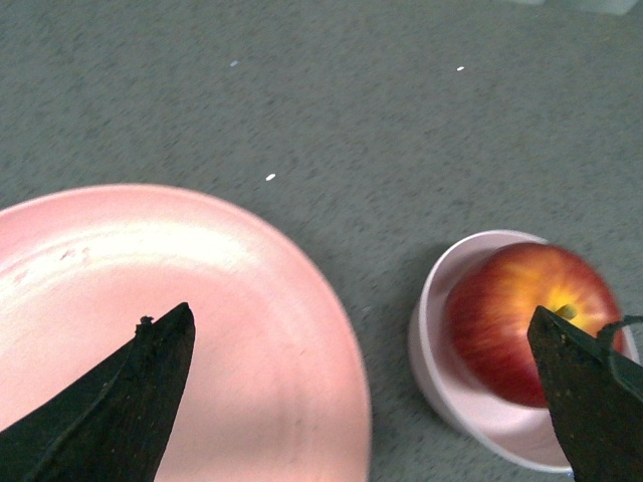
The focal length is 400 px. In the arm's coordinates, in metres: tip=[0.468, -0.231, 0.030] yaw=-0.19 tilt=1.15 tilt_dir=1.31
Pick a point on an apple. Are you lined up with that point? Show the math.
Apple: pixel (502, 311)
Where the gripper would land if lowered straight down: (298, 422)
Gap right in the image ≈ 0.082 m
Gap up in the image ≈ 0.038 m
Image right, in the arm's axes = (cos(yaw), sin(yaw)) = (cos(-0.19), sin(-0.19)) = (0.982, -0.189)
Image up, in the arm's axes = (-sin(yaw), cos(yaw)) = (0.189, 0.982)
Move = gap right * image right + gap up * image up = 0.082 * (0.982, -0.189) + 0.038 * (0.189, 0.982) = (0.088, 0.022) m
Target = tip + move = (0.468, -0.231) + (0.088, 0.022) = (0.556, -0.209) m
Distance to move = sqrt(0.088^2 + 0.022^2) = 0.091 m
Lined up (within 0.02 m)? 0.091 >= 0.02, so no
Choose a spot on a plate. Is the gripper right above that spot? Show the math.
Plate: pixel (201, 261)
Where the gripper would land if lowered straight down: (298, 422)
Gap right in the image ≈ -0.058 m
Gap up in the image ≈ 0.076 m
Image right, in the arm's axes = (cos(yaw), sin(yaw)) = (cos(-0.19), sin(-0.19)) = (0.982, -0.189)
Image up, in the arm's axes = (-sin(yaw), cos(yaw)) = (0.189, 0.982)
Move = gap right * image right + gap up * image up = -0.058 * (0.982, -0.189) + 0.076 * (0.189, 0.982) = (-0.043, 0.086) m
Target = tip + move = (0.468, -0.231) + (-0.043, 0.086) = (0.425, -0.145) m
Distance to move = sqrt((-0.043)^2 + 0.086^2) = 0.096 m
Lined up (within 0.02 m)? 0.096 >= 0.02, so no
